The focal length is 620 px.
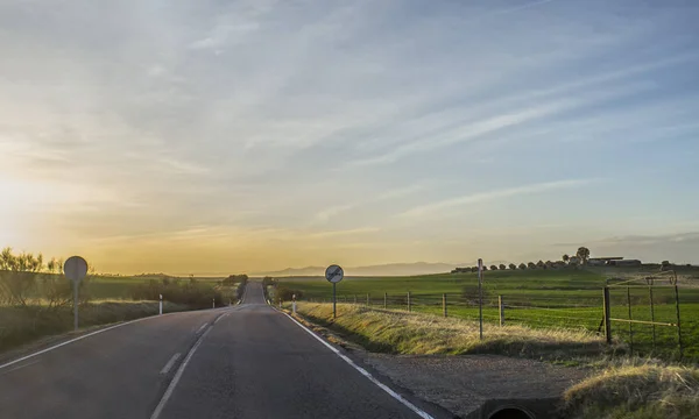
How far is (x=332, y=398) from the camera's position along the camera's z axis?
9891 mm

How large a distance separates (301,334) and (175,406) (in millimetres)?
13253

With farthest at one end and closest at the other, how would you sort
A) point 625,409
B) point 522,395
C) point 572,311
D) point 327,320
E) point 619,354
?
point 572,311, point 327,320, point 619,354, point 522,395, point 625,409

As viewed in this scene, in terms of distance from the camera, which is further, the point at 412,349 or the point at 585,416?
the point at 412,349

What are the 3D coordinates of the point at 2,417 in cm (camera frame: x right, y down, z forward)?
(-481, 288, 866)

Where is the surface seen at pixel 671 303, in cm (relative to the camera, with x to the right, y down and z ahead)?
(2968, 864, 5756)

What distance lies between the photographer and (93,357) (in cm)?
1520

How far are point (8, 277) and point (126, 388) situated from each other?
21.6 meters

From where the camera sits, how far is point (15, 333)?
2303cm

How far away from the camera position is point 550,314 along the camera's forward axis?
1527 inches

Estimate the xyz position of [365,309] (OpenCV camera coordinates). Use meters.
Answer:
(0.84, 5.34, 33.50)

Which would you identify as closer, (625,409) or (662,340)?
(625,409)

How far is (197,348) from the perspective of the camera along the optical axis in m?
17.3

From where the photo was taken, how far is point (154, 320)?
99.1ft

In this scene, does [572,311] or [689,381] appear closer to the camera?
[689,381]

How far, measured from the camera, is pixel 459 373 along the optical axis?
12516 millimetres

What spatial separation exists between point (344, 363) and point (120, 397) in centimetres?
541

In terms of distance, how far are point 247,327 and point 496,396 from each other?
57.0ft

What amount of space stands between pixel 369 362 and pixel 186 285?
227 ft

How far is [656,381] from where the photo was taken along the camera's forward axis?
8.42m

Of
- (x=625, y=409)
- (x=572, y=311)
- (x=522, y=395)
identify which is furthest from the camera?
(x=572, y=311)

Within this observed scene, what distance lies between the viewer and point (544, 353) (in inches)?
588

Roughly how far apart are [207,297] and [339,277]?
52.1 m
